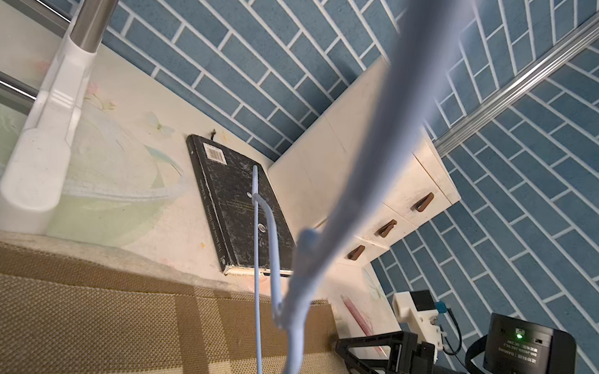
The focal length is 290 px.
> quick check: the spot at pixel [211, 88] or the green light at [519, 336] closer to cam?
the green light at [519, 336]
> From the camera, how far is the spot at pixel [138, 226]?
around 10.8 inches
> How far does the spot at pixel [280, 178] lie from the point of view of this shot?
around 22.2 inches
